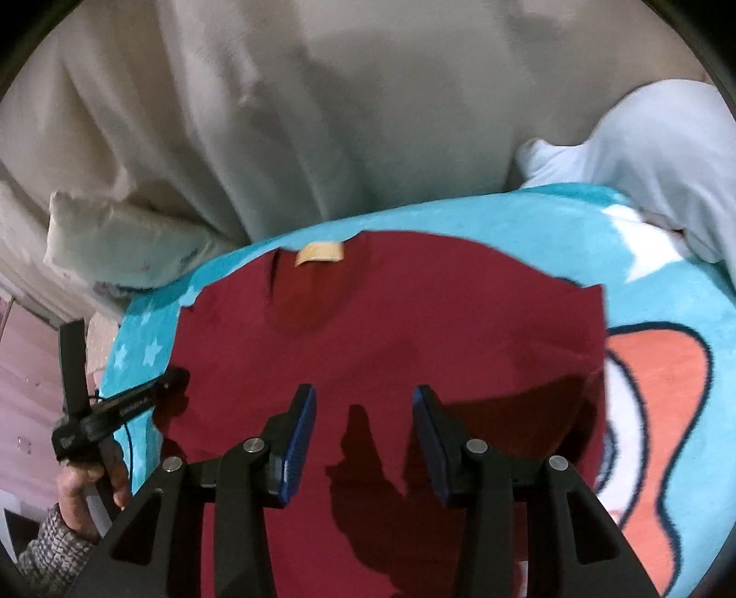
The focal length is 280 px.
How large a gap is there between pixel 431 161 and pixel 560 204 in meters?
0.13

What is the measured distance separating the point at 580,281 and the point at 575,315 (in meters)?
0.04

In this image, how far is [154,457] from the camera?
238 millimetres

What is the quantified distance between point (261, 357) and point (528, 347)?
0.20 m

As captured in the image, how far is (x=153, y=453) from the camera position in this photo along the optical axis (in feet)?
0.79

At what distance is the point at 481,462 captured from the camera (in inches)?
2.53

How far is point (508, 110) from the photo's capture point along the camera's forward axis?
0.18 m

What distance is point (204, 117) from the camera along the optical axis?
0.20 metres

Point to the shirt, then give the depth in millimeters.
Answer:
(391, 331), 191 millimeters

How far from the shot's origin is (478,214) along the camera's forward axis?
21.4cm

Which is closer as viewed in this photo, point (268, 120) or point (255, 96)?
point (255, 96)

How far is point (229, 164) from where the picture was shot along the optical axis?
10.24 inches

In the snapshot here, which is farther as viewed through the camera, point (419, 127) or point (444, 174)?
point (444, 174)

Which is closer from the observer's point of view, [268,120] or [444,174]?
[268,120]

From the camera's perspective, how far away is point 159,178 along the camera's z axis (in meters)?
0.27

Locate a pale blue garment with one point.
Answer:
[652,148]

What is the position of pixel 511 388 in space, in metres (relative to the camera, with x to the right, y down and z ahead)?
(0.082, 0.040, 0.138)

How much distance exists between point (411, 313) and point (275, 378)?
0.374 feet

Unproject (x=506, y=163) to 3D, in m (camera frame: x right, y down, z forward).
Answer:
(0.149, -0.161, 0.238)
